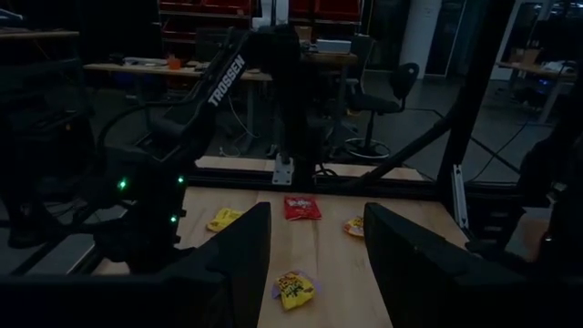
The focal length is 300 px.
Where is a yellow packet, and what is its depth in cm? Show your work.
Position in the image: (223, 215)
Opposite edges: (208, 229), (233, 210)
Apparent size = √((233 - 208)² + (229 - 210)²) = 31 px
Real size ≈ 6.9 cm
Distance = focal length · real size / apparent size = 300 · 6.9 / 31 = 66.8 cm
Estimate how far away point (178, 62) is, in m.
2.96
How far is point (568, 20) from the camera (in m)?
4.46
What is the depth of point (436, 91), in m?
5.15
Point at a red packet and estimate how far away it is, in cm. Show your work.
Position in the image: (301, 206)
Opposite edges: (284, 208), (317, 208)
Apparent size = 317 - 284 = 33 px
Real size ≈ 7.8 cm
Distance = focal length · real size / apparent size = 300 · 7.8 / 33 = 70.9 cm
